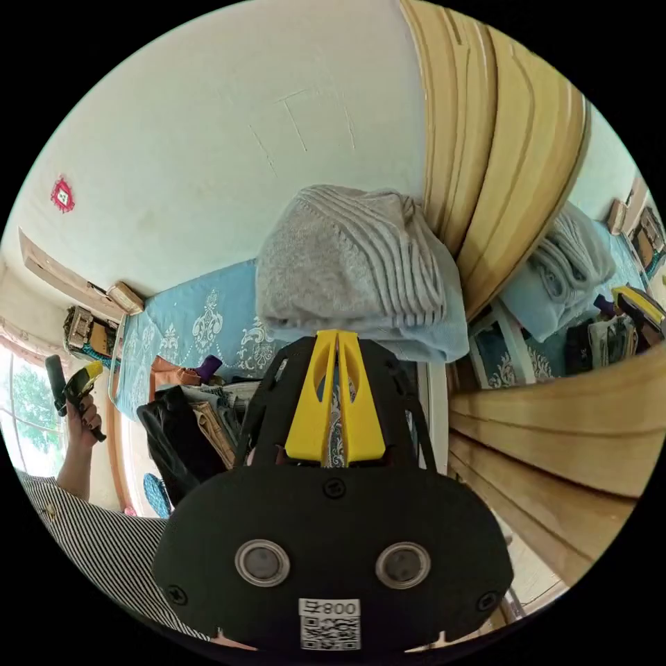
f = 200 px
1. The spot at [229, 439] — depth, in centimeters?
roughly 36.1 cm
2. checking depth order, the spot at [165, 343] or the spot at [268, 275] nearer the camera?
the spot at [268, 275]
3. Report the depth value at the spot at [218, 410]. (in centimeters)
roughly 35.2 cm
4. distance from camera to the spot at [207, 234], in centimeters?
roughly 64.8 cm
5. For this image, determine the depth of the spot at [217, 415]. (in centimeters)
roughly 34.8 cm
